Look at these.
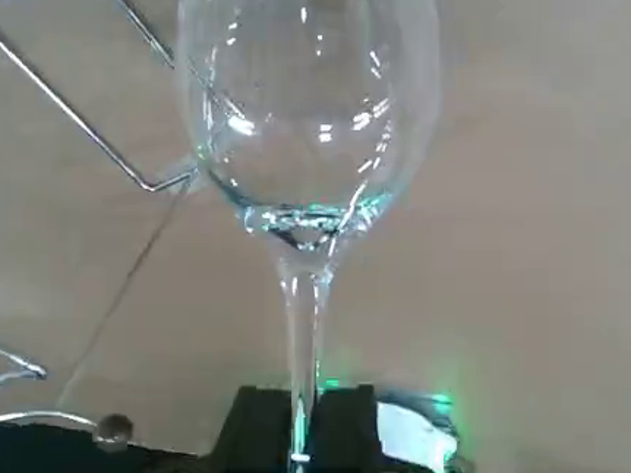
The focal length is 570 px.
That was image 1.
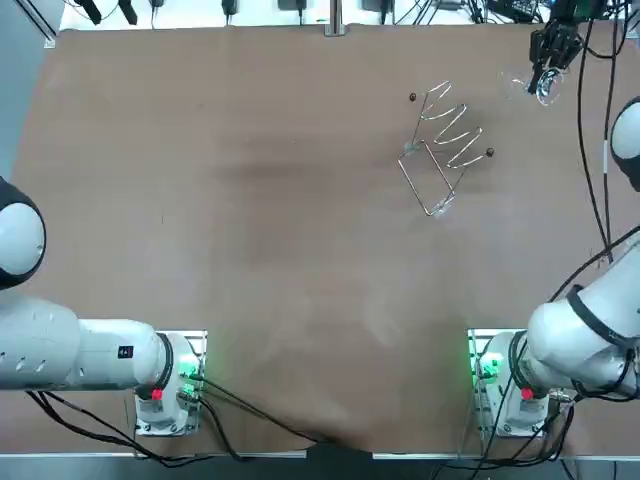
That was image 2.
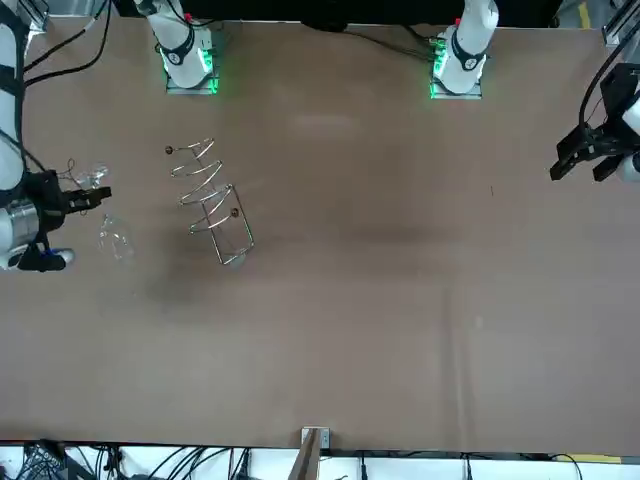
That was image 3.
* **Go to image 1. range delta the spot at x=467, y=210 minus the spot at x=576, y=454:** -9 inches
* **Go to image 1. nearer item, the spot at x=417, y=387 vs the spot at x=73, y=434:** the spot at x=417, y=387
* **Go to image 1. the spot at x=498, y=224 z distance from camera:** 18 inches
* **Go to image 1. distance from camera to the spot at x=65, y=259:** 25 inches
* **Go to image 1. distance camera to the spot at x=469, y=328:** 22 inches
